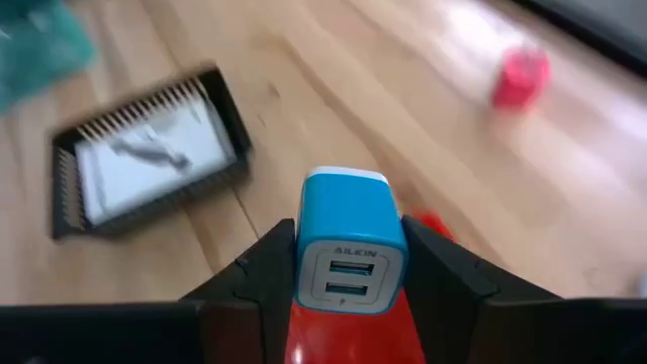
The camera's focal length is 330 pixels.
Q1. Sanity check: how long is the small blue-and-white USB charger block really (millimeters)?
A1. 46 millimetres

Q2. How long is it, the black basket (millimeters)?
A2. 155 millimetres

Q3. How wide does the hand have to open to take the small blue-and-white USB charger block (millimeters)?
A3. 30 millimetres

